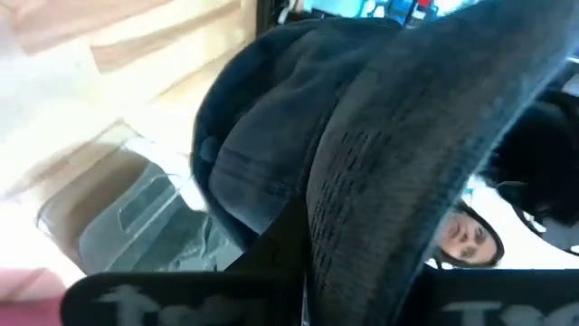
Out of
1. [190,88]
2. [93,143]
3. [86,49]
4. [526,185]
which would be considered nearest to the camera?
[526,185]

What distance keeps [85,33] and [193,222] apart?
26.3 cm

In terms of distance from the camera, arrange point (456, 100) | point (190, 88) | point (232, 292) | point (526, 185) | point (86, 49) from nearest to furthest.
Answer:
point (232, 292)
point (456, 100)
point (526, 185)
point (86, 49)
point (190, 88)

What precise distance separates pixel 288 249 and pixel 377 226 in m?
0.02

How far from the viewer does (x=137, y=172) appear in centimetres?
39.9

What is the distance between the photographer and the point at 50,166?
11.14 inches

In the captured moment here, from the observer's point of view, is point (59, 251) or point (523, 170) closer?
point (523, 170)

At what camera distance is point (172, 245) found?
1.261 feet

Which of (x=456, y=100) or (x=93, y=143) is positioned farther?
(x=93, y=143)

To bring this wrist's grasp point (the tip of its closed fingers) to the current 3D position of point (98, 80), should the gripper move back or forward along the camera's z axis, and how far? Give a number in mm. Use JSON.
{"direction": "forward", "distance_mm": 179}

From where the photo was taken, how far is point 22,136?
24.9 cm

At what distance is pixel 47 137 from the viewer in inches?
10.55

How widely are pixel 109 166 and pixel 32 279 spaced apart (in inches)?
5.72

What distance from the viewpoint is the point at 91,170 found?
0.33m

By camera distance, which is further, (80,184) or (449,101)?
(80,184)

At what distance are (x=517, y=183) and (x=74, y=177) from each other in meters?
0.39

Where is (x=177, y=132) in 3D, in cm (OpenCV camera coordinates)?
(-16.4, -4.5, 43.9)

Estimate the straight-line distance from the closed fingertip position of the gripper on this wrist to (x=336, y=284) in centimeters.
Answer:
4.5

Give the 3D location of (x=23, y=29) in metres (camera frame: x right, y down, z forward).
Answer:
(-0.196, -0.099, 0.218)

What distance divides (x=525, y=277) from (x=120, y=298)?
50mm

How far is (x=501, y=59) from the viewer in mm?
62

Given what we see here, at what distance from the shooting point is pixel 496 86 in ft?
0.20

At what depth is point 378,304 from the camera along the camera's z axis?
0.172 ft

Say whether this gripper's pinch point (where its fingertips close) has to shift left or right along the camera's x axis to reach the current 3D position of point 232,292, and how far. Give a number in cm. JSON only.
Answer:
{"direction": "left", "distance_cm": 1.7}

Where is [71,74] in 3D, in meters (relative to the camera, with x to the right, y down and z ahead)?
(-0.195, -0.080, 0.263)

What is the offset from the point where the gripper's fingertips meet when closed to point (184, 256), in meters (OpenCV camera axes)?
(-0.153, 0.109, 0.293)
